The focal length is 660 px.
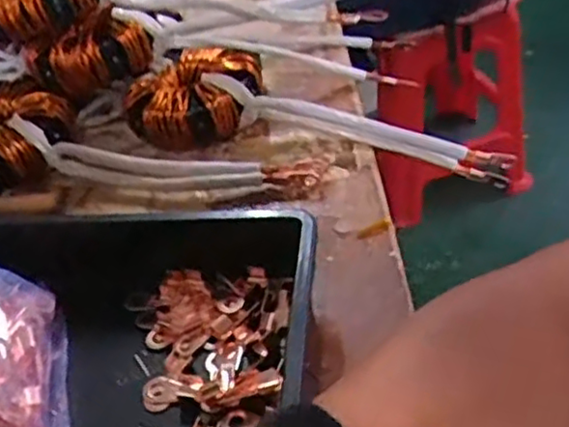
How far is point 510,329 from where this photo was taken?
26.9 centimetres

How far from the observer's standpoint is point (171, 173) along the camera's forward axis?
589 mm

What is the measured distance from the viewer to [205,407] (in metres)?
0.419

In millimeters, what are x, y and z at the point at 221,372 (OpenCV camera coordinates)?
(-41, 104, 430)

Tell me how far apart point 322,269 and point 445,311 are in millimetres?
229

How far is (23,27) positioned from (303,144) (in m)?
0.277

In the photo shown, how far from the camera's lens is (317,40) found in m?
0.746

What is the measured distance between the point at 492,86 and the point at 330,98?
132.8 centimetres

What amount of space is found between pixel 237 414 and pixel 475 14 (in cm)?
135.0

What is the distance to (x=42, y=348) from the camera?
1.445 feet

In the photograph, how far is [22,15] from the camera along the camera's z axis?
0.589 meters

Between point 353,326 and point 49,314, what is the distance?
0.218 meters

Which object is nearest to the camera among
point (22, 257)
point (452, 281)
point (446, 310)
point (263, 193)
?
point (446, 310)

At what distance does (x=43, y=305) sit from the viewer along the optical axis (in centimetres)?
47.2

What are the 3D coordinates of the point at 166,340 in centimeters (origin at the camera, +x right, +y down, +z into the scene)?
(-8.3, 8.9, 46.1)

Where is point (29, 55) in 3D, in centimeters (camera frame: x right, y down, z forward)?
(-24.5, -15.2, 62.9)

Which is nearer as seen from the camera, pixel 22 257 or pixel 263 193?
pixel 22 257

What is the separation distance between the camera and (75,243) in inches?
19.84

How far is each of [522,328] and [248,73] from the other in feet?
1.438

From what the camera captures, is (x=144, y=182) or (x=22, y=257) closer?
(x=22, y=257)

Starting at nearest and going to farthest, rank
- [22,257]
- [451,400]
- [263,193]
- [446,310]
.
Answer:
[451,400], [446,310], [22,257], [263,193]

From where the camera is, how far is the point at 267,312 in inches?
17.99

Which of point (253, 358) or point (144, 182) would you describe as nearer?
point (253, 358)
